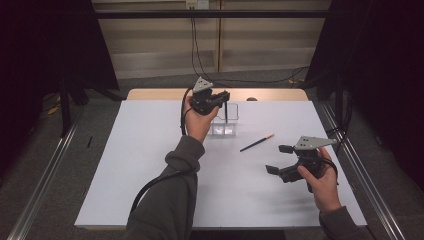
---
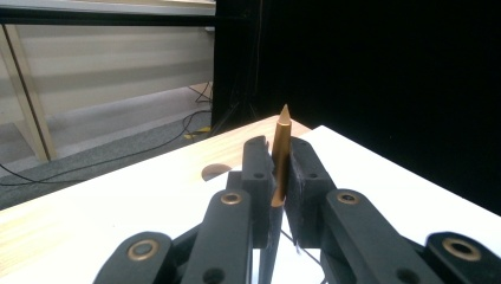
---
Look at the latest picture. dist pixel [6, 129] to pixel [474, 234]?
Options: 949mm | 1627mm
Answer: 1627mm
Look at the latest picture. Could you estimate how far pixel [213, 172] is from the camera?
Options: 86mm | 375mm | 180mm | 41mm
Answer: 375mm
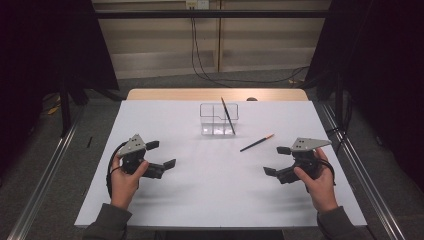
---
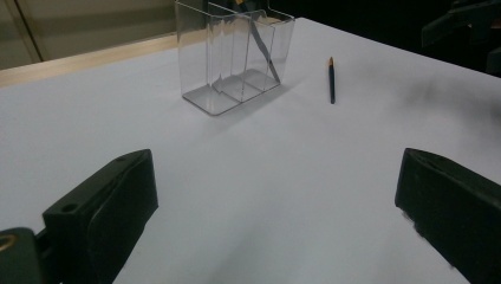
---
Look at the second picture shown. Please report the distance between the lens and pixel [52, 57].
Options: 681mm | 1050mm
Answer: 1050mm
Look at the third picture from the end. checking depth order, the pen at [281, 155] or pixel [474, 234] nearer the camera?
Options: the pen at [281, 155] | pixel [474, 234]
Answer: the pen at [281, 155]
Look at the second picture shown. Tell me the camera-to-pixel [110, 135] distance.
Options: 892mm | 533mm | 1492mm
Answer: 1492mm
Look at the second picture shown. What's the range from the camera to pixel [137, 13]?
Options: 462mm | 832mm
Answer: 832mm
